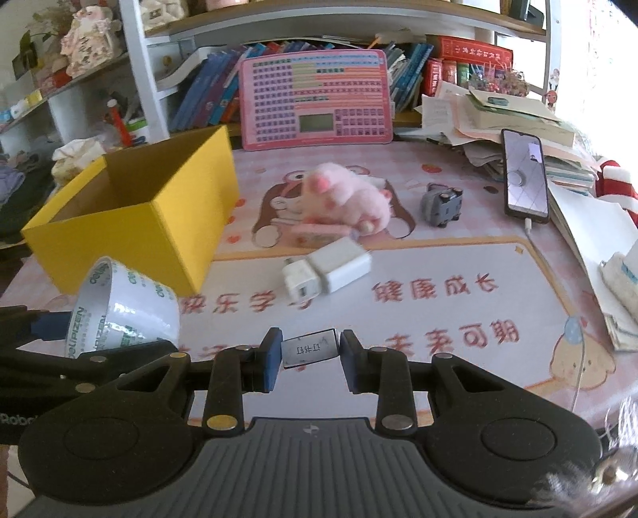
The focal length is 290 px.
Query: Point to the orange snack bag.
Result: Not in this picture.
